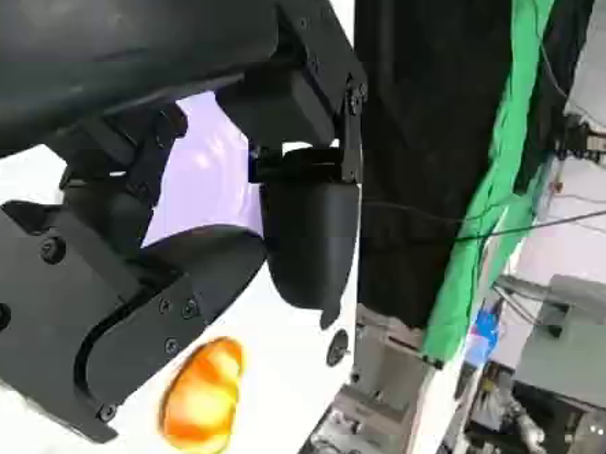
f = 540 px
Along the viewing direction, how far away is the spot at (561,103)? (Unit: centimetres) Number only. 125.6
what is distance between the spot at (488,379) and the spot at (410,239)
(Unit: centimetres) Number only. 170.9
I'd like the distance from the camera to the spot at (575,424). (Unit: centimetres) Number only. 218.8
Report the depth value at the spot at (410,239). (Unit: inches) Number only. 41.6
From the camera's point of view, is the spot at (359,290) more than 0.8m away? yes
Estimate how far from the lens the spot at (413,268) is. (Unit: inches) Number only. 42.1
